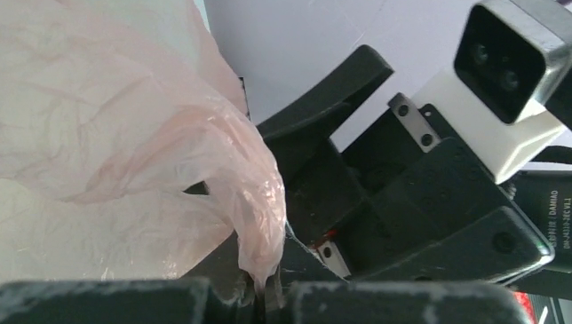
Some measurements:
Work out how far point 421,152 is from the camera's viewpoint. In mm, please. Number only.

185

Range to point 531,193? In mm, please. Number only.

215

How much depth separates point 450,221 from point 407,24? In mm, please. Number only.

455

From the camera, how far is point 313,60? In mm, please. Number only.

704

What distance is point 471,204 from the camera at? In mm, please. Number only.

163

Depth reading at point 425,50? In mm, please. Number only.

634

